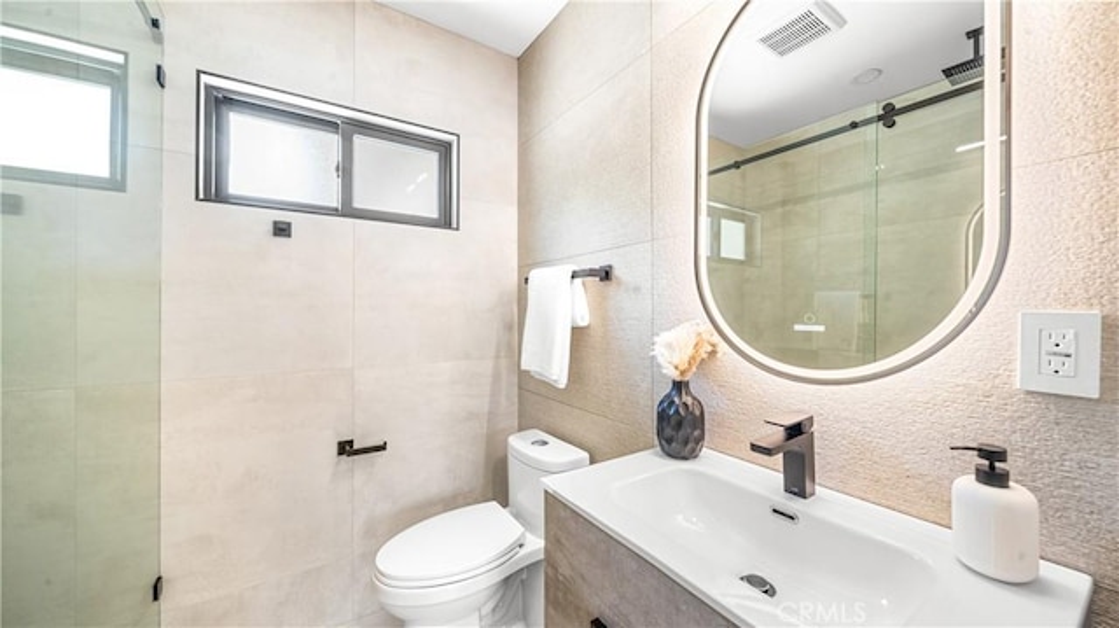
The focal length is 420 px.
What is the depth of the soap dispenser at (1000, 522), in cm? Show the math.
Endpoints: (995, 445), (995, 580)
True span ≈ 18.5 cm
Span in pixels = 580 - 445 = 135 px
Depth = focal length × true span / span in pixels = 420 × 18.5 / 135 = 57.6 cm
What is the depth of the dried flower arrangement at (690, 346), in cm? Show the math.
Endpoints: (660, 369), (711, 325)
True span ≈ 17.2 cm
Span in pixels = √((711 - 660)² + (369 - 325)²) = 67 px
Depth = focal length × true span / span in pixels = 420 × 17.2 / 67 = 107.8 cm
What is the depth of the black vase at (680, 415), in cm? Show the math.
Endpoints: (680, 380), (680, 460)
True span ≈ 20.2 cm
Span in pixels = 460 - 380 = 80 px
Depth = focal length × true span / span in pixels = 420 × 20.2 / 80 = 106.0 cm
